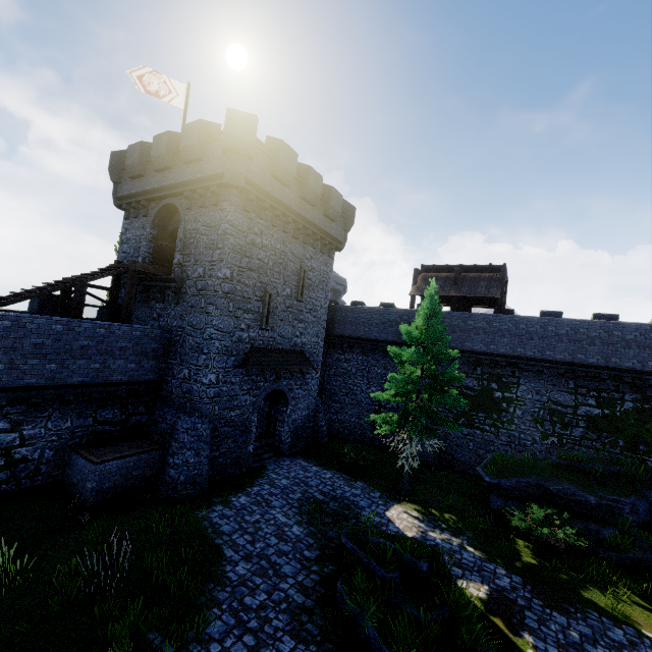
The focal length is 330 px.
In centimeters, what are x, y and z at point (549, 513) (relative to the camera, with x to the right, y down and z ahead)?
(919, 772, 1339)

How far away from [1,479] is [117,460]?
3683mm

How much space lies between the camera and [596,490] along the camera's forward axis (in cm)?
1409

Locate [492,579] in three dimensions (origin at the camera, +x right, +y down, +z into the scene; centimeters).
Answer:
(538, 818, 1054)

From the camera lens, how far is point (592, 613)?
9.67m

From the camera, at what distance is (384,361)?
83.3 feet

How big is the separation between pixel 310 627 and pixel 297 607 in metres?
0.65

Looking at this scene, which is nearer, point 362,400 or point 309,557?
point 309,557

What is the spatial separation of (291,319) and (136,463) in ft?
34.5

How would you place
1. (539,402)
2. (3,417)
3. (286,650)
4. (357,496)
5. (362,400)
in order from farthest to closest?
(362,400) → (539,402) → (357,496) → (3,417) → (286,650)

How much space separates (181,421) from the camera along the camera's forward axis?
1455cm

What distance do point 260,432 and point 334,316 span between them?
36.7 ft

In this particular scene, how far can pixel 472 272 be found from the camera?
24297mm

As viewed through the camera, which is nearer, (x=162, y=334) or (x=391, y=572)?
(x=391, y=572)

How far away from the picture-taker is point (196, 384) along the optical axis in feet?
49.9

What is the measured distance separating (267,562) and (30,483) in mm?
10003

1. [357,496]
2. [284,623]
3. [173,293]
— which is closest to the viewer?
[284,623]

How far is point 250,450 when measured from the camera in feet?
57.1

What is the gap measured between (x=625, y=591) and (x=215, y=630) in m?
13.4

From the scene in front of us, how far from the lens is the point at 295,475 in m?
17.0

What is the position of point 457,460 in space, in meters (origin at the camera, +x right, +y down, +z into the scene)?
(8.91, 9.12, 22.02)

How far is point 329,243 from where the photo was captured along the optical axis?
22.5m

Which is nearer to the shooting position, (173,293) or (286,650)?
(286,650)
